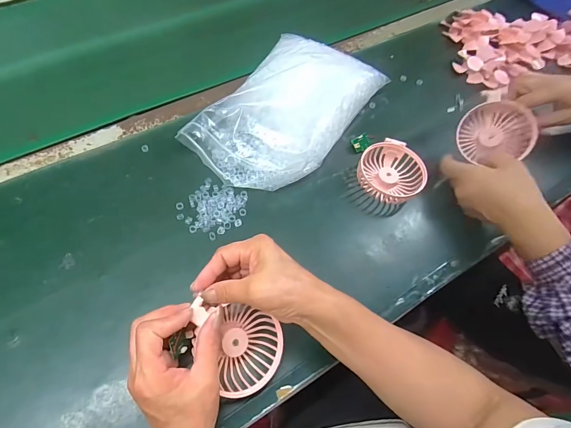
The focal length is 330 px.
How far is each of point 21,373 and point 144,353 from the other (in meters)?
0.169

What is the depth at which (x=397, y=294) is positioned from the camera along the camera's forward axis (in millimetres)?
418

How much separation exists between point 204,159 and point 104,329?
0.802ft

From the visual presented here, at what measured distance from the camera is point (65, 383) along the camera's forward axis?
309 millimetres

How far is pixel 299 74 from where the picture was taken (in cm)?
48.3

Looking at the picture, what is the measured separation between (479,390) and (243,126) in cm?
41.2

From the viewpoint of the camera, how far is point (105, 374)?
320mm

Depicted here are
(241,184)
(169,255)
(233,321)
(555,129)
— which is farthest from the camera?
(555,129)

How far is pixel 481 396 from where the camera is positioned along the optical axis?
32.3 centimetres

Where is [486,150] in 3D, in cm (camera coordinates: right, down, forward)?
(27.4, -8.9, 49.3)

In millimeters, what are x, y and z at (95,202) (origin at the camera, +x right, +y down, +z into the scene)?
(-252, -16, 409)

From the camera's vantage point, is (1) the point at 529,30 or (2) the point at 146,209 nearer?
(2) the point at 146,209

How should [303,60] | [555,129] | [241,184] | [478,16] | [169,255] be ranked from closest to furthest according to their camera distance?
[169,255] → [241,184] → [303,60] → [555,129] → [478,16]

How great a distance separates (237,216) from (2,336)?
0.943 ft

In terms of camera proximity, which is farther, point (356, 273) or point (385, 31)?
point (385, 31)

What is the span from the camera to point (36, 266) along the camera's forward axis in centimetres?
35.6

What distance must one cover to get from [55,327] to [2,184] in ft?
0.711

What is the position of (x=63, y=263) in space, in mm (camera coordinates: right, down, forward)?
(-264, 59, 365)

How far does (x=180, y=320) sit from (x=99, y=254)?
0.172 meters

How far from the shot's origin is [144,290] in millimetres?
368

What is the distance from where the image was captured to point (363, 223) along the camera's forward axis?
1.525 feet

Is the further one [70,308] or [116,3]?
[116,3]

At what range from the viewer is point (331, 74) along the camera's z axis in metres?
0.500
